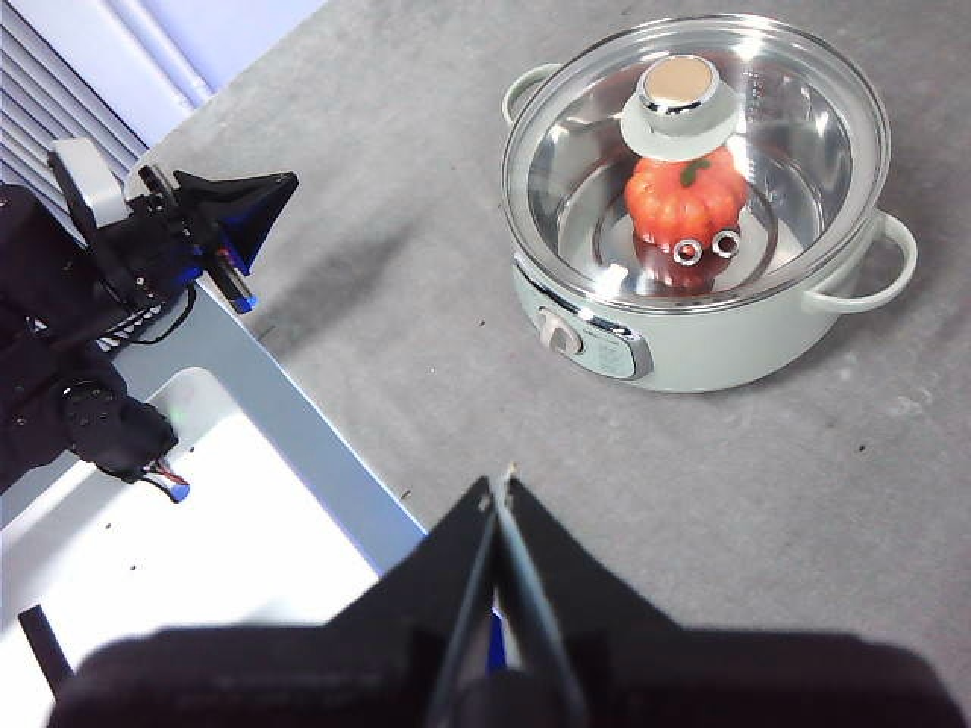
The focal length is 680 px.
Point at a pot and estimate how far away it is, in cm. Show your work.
Pixel: (730, 328)
Opposite edges: (513, 246), (890, 158)
Apparent size = sqrt((890 - 513)**2 + (246 - 158)**2) = 387 px
Actual size ~ 22.9 cm
Distance from the camera = focal length * actual size / apparent size = 680 * 22.9 / 387 = 40.2 cm
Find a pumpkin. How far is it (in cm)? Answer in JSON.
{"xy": [686, 194], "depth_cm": 46.7}
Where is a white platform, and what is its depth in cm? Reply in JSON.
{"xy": [197, 514], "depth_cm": 56.7}
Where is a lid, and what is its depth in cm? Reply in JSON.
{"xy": [698, 150], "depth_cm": 40.5}
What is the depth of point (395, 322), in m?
0.609
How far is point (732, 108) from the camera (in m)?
0.405
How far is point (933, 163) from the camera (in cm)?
54.8
